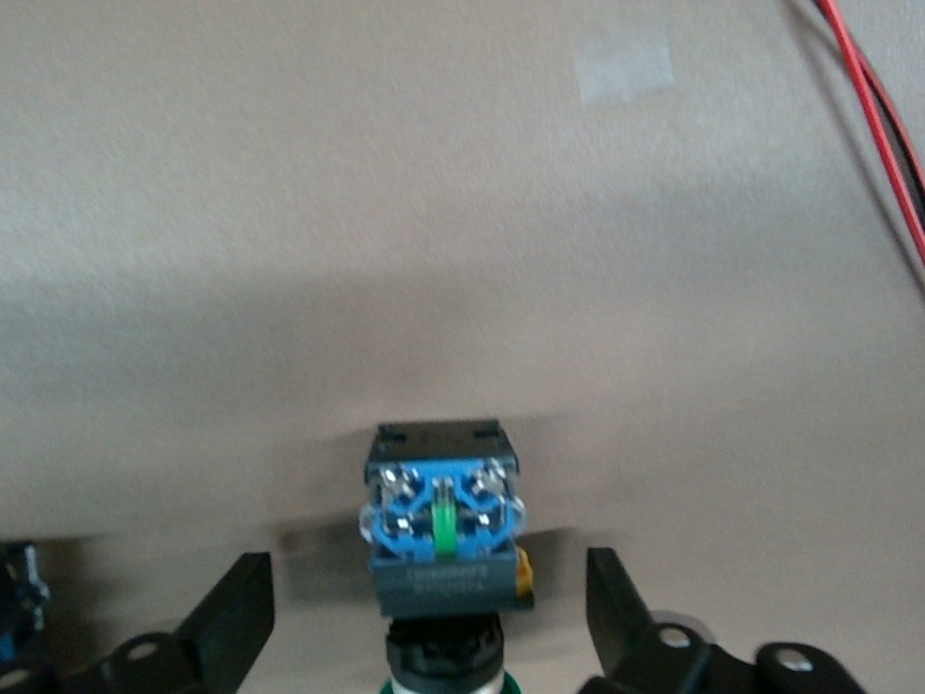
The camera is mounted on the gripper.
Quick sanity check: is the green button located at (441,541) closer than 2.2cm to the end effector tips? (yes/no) no
